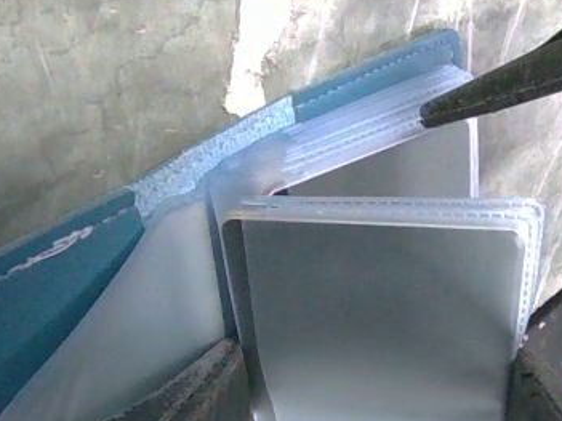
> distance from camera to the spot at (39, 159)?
~11.7 centimetres
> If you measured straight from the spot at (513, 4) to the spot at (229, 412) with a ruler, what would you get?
~15.1 centimetres
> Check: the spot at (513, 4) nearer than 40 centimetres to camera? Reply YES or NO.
YES
